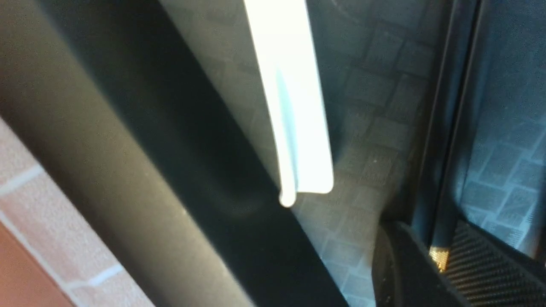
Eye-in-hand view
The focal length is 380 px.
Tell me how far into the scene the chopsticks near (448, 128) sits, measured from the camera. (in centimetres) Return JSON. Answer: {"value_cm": 10.0}
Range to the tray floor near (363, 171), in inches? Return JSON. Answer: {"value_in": 4.5}
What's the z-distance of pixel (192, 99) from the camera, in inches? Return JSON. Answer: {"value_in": 4.1}
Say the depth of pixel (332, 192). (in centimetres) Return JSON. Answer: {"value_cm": 11.7}
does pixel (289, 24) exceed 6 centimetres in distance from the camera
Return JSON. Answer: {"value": true}
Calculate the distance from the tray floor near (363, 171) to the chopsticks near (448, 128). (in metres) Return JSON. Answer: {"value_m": 0.026}
